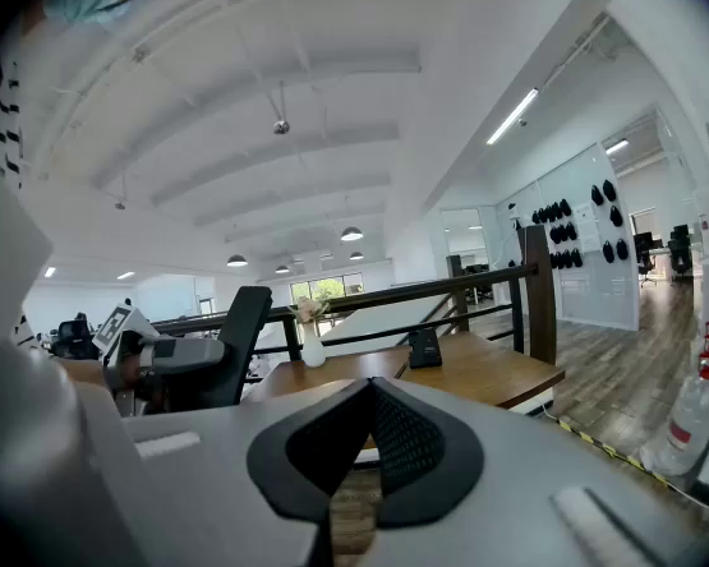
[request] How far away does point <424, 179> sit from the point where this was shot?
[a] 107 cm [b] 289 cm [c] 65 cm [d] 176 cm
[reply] [b] 289 cm
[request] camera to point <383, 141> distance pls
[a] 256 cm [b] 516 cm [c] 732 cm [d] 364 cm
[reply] [d] 364 cm
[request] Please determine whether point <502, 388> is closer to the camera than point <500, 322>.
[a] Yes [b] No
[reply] [a] Yes
